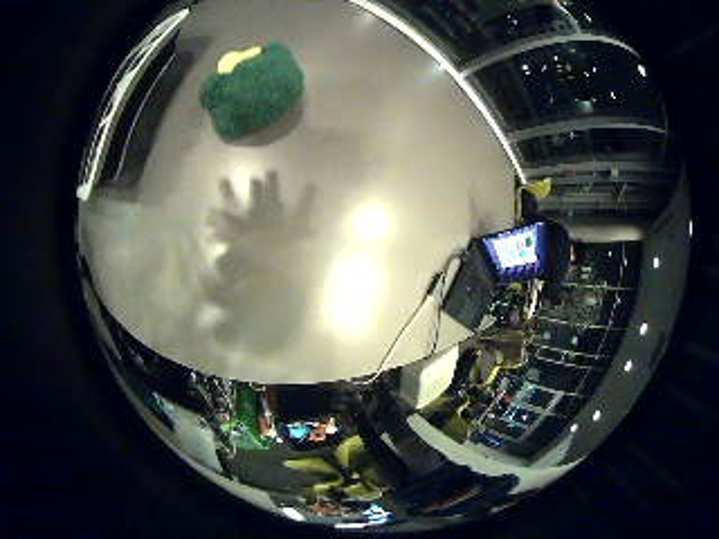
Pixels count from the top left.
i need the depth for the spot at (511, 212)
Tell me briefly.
About 821 mm from the camera.
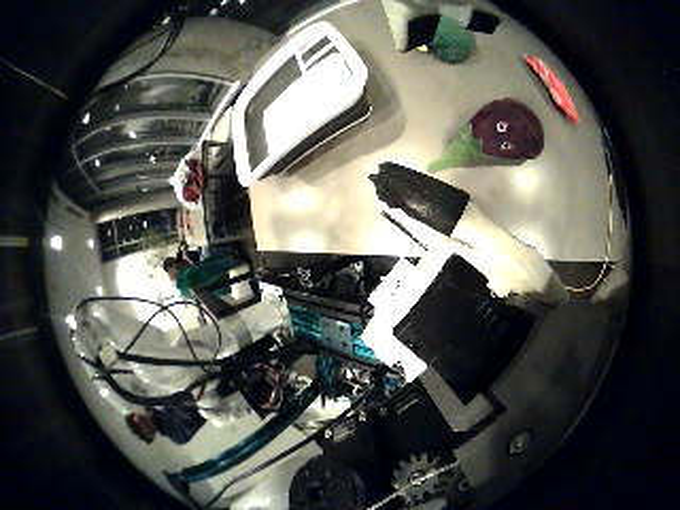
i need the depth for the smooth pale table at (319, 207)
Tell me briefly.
About 383 mm from the camera.
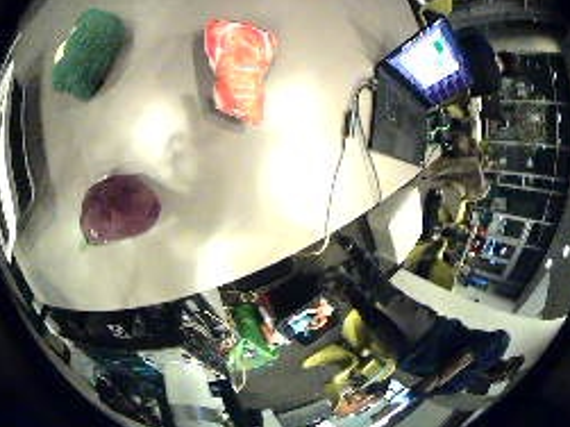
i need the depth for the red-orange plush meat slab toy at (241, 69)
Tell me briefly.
About 157 mm from the camera.
